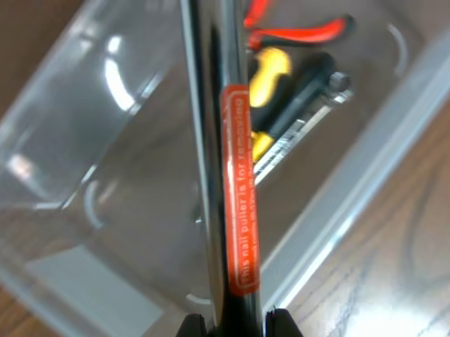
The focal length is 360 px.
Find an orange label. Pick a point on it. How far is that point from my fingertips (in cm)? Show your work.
Where the fingertips would meet: pixel (249, 328), depth ≈ 9.5 cm
Orange label: pixel (239, 178), depth ≈ 7.6 cm
Forward = object depth − fingertip depth = 7.6 − 9.5 = -1.9 cm
Right of the fingertips ≈ -0.2 cm
Down from the fingertips ≈ -3.8 cm
Total distance = √(forward² + right² + down²) = √((-1.9)² + (-0.2)² + (-3.8)²) = 4.3 cm
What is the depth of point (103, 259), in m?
0.294
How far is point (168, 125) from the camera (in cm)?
29.3
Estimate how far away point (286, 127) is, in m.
0.282
